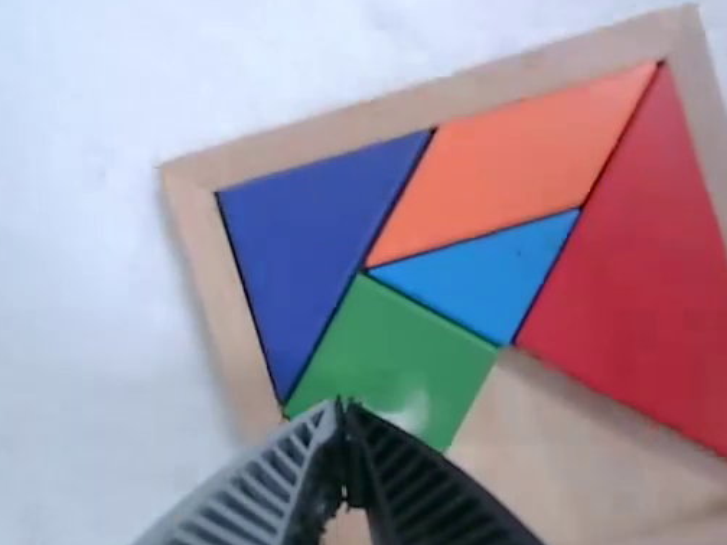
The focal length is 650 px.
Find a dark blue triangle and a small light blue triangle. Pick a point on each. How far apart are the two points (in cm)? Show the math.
Dark blue triangle: pixel (303, 242), depth ≈ 14.5 cm
Small light blue triangle: pixel (478, 277), depth ≈ 14.4 cm
Difference across the image ≈ 4.0 cm
Depth difference = 14.5 − 14.4 = 0.1 cm
Distance = √(difference across the image² + depth difference²) = √(4.0² + 0.1²) = 4.0 cm
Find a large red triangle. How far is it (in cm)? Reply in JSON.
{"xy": [648, 277], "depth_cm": 14.5}
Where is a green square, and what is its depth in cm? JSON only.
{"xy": [391, 365], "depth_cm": 14.5}
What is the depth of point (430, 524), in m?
0.097
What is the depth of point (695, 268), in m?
0.145
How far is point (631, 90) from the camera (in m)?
0.146
